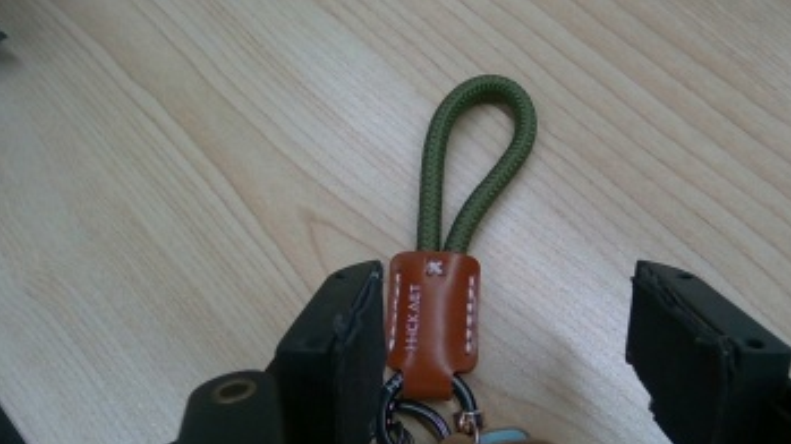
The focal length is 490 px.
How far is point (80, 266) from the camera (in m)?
0.152
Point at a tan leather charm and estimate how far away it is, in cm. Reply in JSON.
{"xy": [436, 277], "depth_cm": 13.6}
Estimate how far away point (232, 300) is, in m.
0.148
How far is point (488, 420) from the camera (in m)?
0.136
